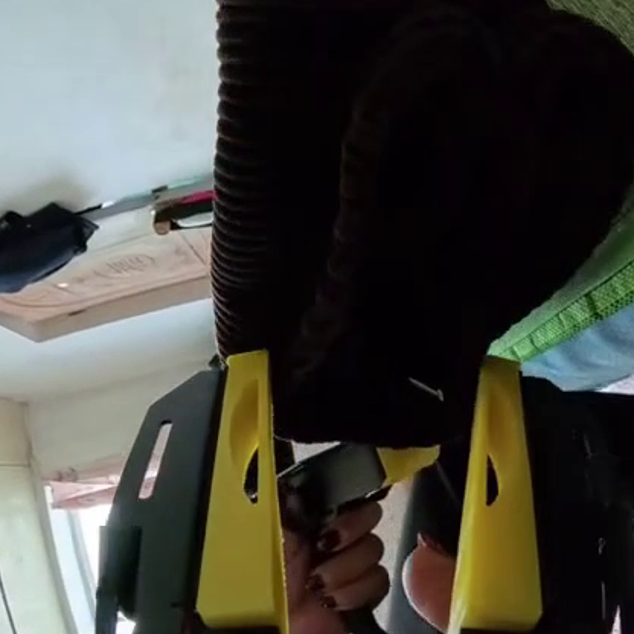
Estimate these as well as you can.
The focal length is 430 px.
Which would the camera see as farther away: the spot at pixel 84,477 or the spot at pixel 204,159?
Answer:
spot at pixel 84,477
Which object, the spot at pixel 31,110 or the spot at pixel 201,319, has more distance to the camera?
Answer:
spot at pixel 201,319
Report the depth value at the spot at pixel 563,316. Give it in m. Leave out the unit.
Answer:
0.3
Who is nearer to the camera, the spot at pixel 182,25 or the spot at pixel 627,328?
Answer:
spot at pixel 627,328
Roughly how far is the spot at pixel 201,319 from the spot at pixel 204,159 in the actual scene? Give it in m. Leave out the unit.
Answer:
2.2
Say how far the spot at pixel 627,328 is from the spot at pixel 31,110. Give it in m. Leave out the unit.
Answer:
2.2
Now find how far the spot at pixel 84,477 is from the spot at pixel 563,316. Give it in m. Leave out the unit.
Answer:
6.1
